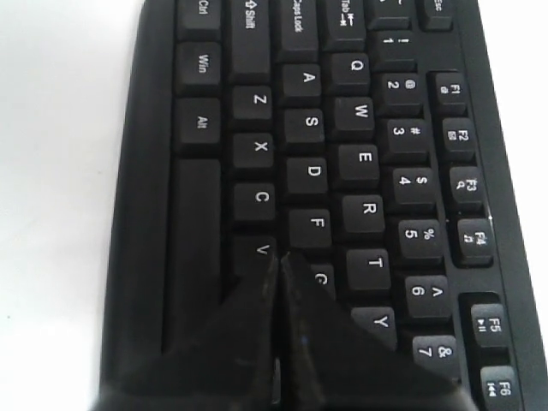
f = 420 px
A string stretched from point <229, 317> to point <201, 306> would measure 0.059 m.
The distance from the camera to point <415, 282> is 0.140 m.
When point <15, 176> and point <201, 306> are compared by camera distance, the farther is point <15, 176>.
Looking through the camera, point <229, 317> is about 0.081 m away.
Point <81, 192> sits 0.161 m from the camera.
Point <15, 176> and point <399, 303> sit about 0.147 m from each other.
A string stretched from point <81, 192> to point <344, 234> would measure 0.099 m.
Measured from the camera, point <399, 303> is 0.140 m away.
